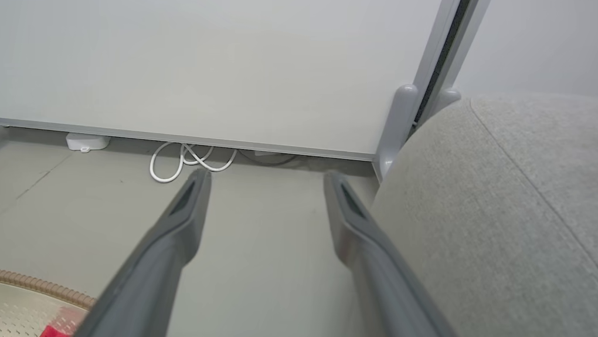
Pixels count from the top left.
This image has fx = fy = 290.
Can you tell if pixel (x=527, y=105) is closer to the camera than pixel (x=516, y=69)? Yes or no?

Yes

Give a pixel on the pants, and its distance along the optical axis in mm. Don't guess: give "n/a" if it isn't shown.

n/a

Point to the floor, then give the depth in mm. Don't guess: give "n/a" if it isn't shown.

(x=249, y=283), 469 mm

Find the seat. Give the pixel, then the depth in mm. Don't guess: give "n/a" if it isn't shown.

(x=512, y=218), 179 mm

